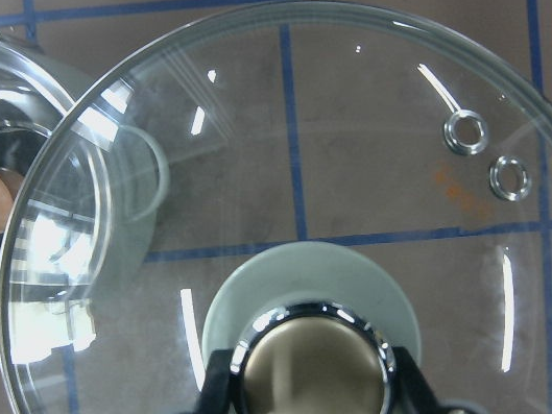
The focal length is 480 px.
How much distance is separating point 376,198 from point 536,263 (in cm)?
16.2

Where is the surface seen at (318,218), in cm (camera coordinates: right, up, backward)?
(3.9, -1.0, -44.1)

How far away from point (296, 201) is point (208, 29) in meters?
0.246

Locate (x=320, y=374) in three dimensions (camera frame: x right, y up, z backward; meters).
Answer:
(0.012, -0.047, -0.135)

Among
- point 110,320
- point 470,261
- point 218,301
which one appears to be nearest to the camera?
point 218,301

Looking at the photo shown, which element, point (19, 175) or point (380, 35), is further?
point (19, 175)

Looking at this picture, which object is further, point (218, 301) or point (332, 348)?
point (218, 301)

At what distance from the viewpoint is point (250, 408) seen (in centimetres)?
13.6

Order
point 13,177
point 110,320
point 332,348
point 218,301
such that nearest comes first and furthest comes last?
point 332,348, point 218,301, point 110,320, point 13,177

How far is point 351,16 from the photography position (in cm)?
19.6

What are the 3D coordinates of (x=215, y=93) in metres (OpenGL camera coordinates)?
(-0.028, 0.052, -0.219)

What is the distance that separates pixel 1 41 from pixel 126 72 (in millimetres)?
191

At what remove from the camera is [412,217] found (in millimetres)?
465

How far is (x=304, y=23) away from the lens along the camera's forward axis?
200mm

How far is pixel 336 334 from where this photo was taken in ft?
0.443

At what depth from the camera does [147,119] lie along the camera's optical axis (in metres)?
0.216

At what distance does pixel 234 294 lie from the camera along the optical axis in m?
0.157

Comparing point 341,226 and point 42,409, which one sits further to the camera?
point 341,226

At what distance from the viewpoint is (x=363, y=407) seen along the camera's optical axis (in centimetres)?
13.4

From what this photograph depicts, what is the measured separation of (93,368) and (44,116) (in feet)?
0.875

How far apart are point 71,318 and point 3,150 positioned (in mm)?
279

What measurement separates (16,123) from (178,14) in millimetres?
177

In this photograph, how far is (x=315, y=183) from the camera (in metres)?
0.415
